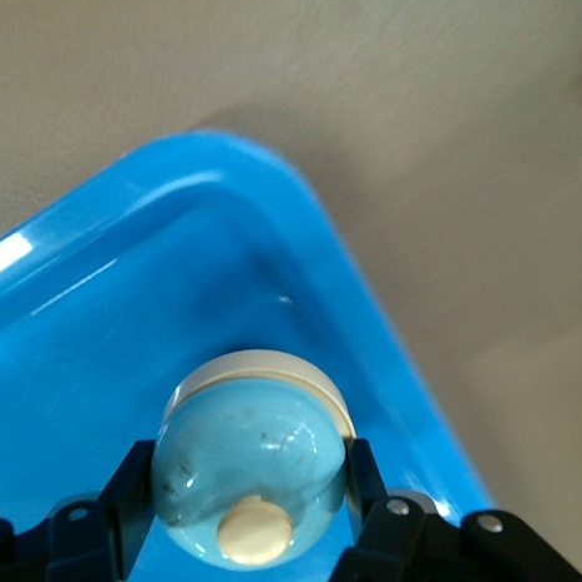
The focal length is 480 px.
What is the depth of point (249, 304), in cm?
17.7
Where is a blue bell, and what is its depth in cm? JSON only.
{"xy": [251, 470], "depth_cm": 12.2}
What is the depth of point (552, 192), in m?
0.174
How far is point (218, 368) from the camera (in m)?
0.144
